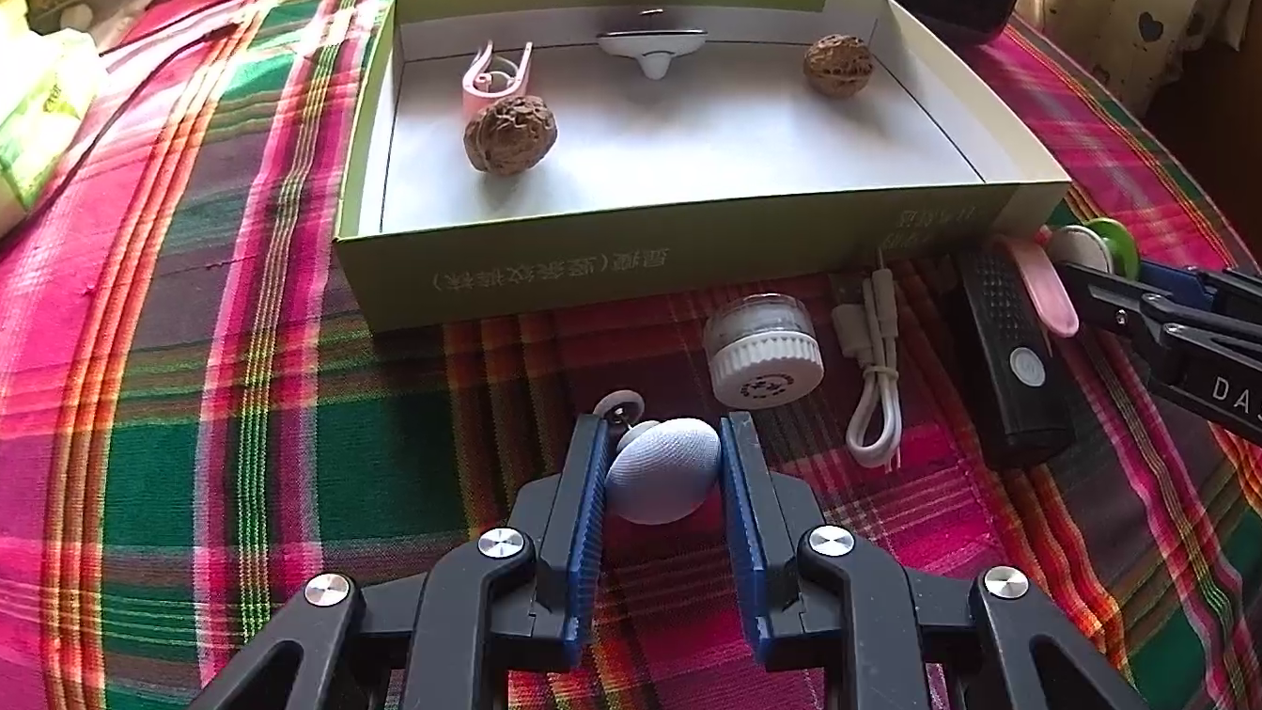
Turning the picture a quarter turn counterclockwise, is the wrinkled brown walnut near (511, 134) then below or above the pink clip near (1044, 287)?
Answer:
below
If you crop this photo a little at a time from the top edge, which of the pink clip or the wrinkled brown walnut gets cut off first?
Answer:
the wrinkled brown walnut
Reading across the image the way English is read, which one comes earlier, the wrinkled brown walnut or the pink clip?
Answer:
the wrinkled brown walnut
